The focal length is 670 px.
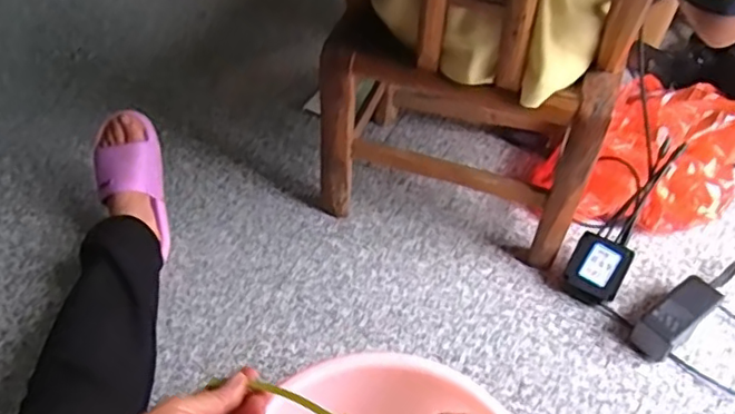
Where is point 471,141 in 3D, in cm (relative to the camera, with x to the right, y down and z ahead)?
(18.5, -11.6, 118.3)

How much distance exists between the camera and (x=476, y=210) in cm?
107.3

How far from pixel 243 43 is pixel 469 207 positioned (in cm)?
66.4

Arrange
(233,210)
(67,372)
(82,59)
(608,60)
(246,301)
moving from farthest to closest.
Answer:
1. (82,59)
2. (233,210)
3. (246,301)
4. (608,60)
5. (67,372)

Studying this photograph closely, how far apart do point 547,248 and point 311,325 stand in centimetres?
34.8

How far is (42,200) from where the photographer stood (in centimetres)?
105.9

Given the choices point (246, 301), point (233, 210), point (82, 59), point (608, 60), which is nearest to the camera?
point (608, 60)

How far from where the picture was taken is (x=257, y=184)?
3.610 ft

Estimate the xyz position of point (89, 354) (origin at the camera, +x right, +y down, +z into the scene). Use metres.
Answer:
(-0.286, 0.152, 0.687)

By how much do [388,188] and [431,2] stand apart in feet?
1.447

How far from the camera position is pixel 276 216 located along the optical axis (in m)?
1.052

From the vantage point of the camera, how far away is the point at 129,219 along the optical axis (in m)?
0.895

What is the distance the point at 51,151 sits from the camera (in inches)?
45.38

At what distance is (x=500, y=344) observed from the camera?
901mm

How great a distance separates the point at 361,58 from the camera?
841mm

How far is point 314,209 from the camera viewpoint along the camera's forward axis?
41.85 inches

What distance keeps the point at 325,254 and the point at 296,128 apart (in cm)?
30.6

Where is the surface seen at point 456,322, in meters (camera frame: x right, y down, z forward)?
(0.123, 0.160, 0.924)

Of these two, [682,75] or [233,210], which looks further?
[682,75]

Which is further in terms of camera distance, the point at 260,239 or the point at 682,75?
the point at 682,75

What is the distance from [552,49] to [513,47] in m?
0.041

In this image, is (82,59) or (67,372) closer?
(67,372)

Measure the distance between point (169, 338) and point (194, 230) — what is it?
0.194m
